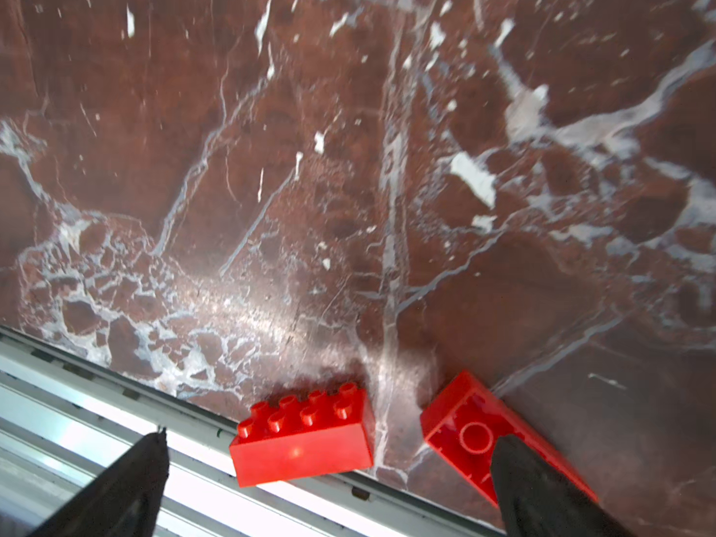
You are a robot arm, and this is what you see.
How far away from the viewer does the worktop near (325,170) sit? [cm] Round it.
about 16 cm
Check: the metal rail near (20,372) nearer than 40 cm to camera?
yes
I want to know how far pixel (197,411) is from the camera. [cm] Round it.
about 19 cm
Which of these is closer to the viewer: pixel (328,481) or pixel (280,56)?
pixel (280,56)
